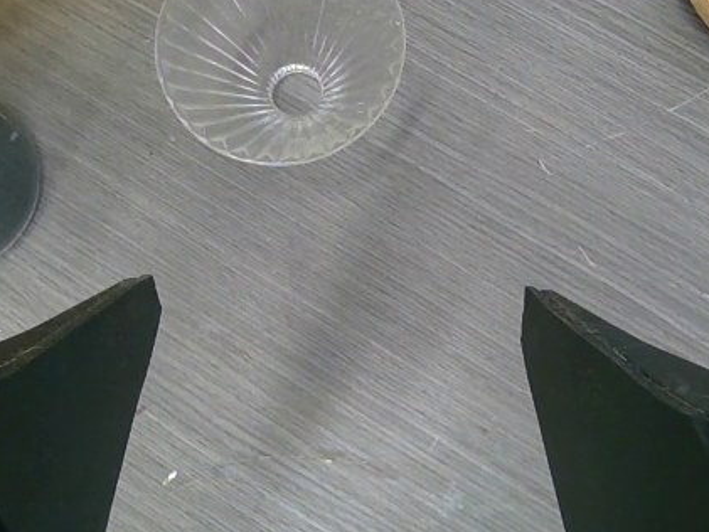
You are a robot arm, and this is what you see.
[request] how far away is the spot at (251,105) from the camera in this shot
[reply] 11.8 inches
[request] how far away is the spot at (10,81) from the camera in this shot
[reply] 12.9 inches
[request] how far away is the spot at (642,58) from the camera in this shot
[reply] 12.6 inches
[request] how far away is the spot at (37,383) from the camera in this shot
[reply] 3.8 inches
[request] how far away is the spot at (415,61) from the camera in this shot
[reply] 12.7 inches
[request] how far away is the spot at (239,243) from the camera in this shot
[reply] 12.6 inches
